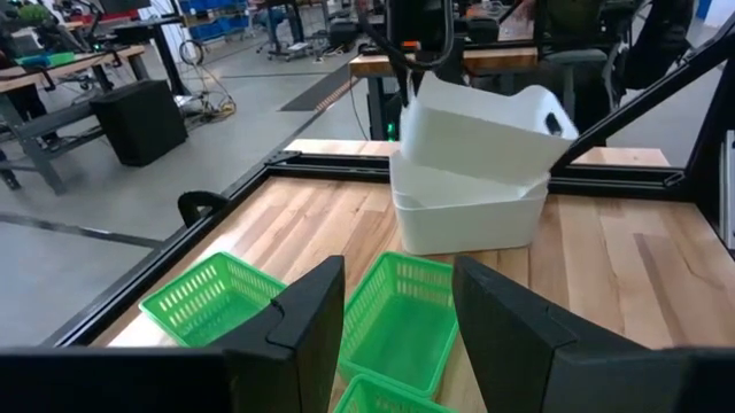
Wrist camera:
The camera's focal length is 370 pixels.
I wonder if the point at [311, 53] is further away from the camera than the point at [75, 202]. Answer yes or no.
Yes.
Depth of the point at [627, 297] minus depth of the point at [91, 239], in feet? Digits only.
-6.8
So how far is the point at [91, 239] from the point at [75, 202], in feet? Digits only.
2.0
